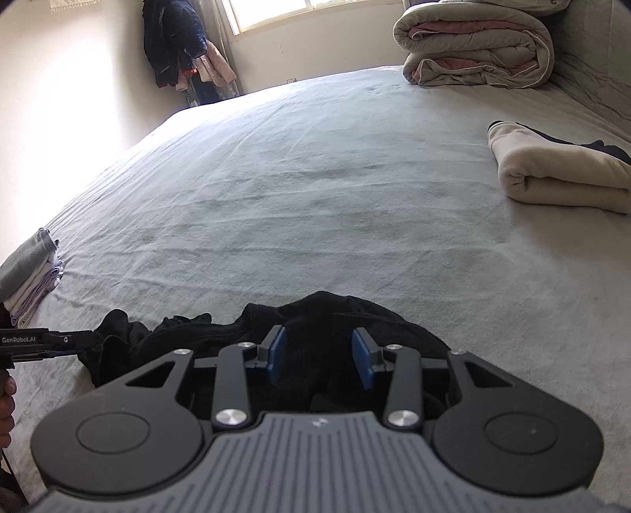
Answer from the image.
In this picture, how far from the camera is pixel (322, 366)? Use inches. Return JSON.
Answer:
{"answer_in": 6.0}
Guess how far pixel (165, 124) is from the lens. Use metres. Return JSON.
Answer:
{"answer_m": 1.415}
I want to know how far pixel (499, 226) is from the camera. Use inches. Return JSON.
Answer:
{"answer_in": 10.0}
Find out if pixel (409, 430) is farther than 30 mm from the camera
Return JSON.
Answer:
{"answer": true}
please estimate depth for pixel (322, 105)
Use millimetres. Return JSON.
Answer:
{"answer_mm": 754}
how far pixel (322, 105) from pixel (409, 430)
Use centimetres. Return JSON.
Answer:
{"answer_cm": 85.2}
